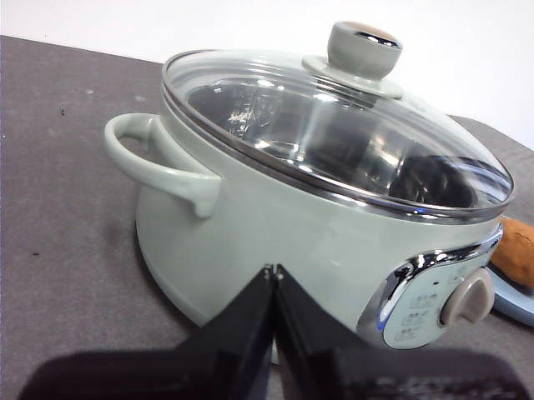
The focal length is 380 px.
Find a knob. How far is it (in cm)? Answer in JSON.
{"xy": [470, 302], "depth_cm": 23.4}
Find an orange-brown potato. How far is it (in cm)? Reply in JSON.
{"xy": [512, 257], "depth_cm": 39.3}
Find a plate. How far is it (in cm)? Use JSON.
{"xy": [514, 297], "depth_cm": 36.9}
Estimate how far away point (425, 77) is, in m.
0.951
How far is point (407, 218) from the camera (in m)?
0.179
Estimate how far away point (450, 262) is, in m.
0.202
